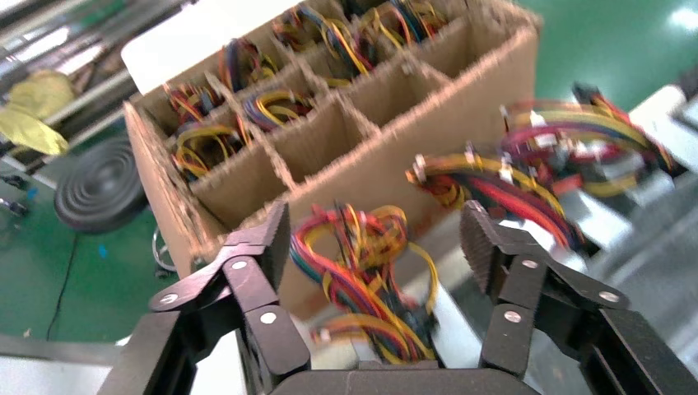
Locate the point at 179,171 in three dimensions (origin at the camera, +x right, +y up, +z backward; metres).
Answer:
(-0.184, 0.032, -0.381)

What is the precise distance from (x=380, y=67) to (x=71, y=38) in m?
2.06

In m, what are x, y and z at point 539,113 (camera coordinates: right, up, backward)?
(0.167, 0.078, -0.318)

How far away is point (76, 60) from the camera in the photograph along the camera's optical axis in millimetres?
1608

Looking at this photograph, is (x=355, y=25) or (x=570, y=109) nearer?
(x=570, y=109)

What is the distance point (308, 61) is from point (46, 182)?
1505mm

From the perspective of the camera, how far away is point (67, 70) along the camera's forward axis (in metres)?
1.57

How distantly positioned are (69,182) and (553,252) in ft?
4.13

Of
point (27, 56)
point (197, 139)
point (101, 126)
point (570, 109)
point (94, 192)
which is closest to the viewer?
point (570, 109)

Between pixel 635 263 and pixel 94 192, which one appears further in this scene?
pixel 94 192

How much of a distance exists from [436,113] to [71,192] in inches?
44.33

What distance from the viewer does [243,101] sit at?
0.41m

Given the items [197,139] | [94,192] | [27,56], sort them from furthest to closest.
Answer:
[27,56] > [94,192] > [197,139]

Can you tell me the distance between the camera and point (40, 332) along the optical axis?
4.762ft

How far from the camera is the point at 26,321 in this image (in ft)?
4.88

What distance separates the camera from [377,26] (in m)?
0.42

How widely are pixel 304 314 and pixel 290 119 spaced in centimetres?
22.7

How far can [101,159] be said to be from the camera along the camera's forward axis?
1074 mm

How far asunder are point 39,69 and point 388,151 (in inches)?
79.79

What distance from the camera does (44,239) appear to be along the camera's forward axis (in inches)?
66.23

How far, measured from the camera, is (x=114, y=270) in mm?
1537

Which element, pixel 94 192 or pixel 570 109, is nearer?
pixel 570 109

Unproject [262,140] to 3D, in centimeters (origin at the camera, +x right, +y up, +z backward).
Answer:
(-9.2, 6.4, -37.3)
